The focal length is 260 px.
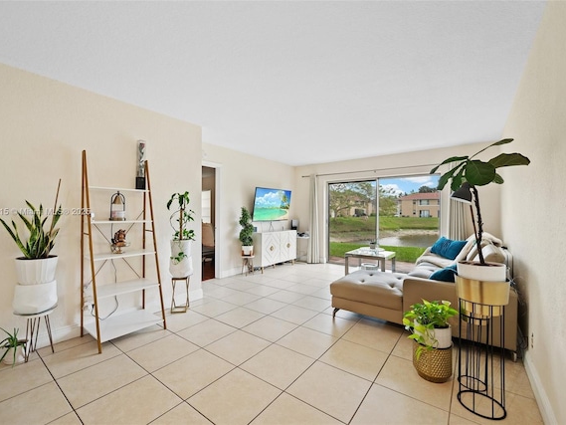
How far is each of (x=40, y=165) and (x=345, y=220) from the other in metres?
5.43

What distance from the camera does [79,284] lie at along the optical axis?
2.51 m

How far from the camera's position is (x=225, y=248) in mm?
4880

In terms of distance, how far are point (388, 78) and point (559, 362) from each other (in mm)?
2272

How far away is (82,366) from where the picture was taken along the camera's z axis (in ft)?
6.62

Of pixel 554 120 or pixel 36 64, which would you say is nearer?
pixel 554 120

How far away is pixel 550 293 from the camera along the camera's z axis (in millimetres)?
1486

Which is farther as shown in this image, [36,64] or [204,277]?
[204,277]

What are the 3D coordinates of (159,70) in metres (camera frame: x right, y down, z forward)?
(-1.07, -1.24, 2.22)

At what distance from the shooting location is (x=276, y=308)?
129 inches

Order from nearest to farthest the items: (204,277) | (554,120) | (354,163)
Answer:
(554,120) → (204,277) → (354,163)

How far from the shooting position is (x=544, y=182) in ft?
5.32

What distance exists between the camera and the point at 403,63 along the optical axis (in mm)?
2098

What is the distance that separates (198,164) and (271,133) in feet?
3.94

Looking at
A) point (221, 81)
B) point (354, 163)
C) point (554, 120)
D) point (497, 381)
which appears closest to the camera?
point (554, 120)

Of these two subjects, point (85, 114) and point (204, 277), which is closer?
point (85, 114)

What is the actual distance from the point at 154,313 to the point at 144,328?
1.24 feet

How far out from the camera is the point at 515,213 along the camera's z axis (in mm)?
2646

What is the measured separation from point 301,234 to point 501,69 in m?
4.85

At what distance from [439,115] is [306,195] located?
12.0 feet

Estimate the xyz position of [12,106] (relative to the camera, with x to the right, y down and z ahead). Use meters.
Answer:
(-2.31, -0.91, 2.17)

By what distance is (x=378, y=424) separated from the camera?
4.83 ft

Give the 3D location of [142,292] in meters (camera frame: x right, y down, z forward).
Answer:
(-1.63, 0.93, 2.97)
